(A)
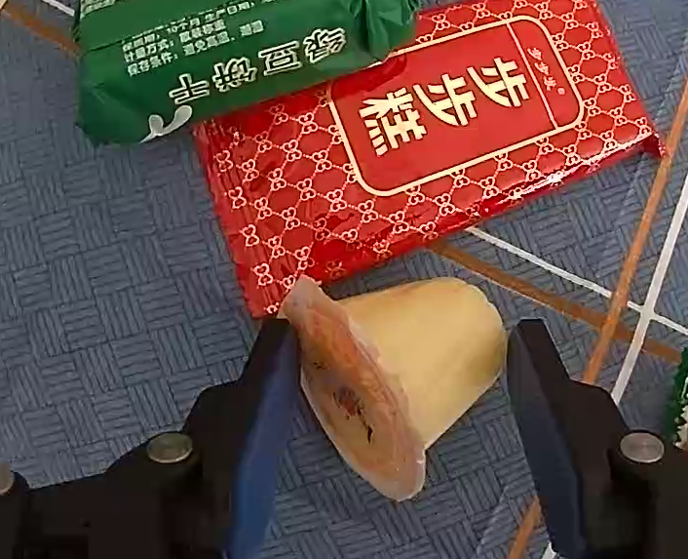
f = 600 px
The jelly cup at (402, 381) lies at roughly one hundred four millimetres from the camera.
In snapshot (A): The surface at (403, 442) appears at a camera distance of one hundred six millimetres.
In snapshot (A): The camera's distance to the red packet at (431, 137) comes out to one hundred thirty-four millimetres.
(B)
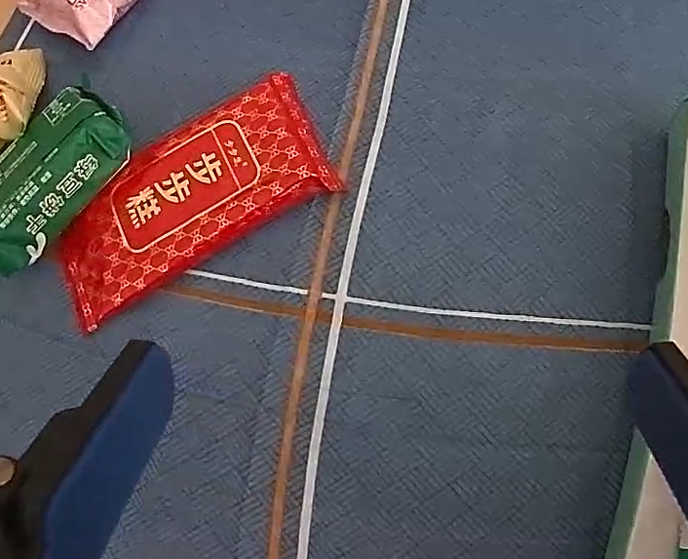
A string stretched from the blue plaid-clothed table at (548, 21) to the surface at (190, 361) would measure one hundred ninety-nine millimetres.
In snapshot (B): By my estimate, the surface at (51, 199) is two hundred five millimetres from the camera.
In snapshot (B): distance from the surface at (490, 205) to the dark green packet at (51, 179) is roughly one hundred sixty-three millimetres
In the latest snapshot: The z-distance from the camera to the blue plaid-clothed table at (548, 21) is two hundred twenty-six millimetres.
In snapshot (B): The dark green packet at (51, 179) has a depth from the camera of two hundred two millimetres.
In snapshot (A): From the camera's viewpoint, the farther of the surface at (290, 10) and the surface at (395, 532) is the surface at (395, 532).
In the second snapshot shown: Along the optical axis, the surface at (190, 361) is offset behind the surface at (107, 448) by one hundred twenty-three millimetres.
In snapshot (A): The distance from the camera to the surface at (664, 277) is one hundred forty-four millimetres.
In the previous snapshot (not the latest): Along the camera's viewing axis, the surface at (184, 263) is one hundred thirty-eight millimetres out.
